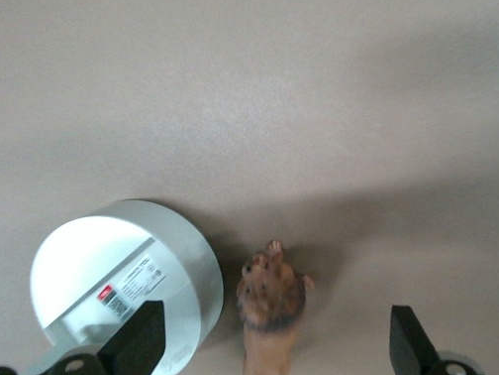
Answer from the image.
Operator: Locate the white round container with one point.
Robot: <121, 287>
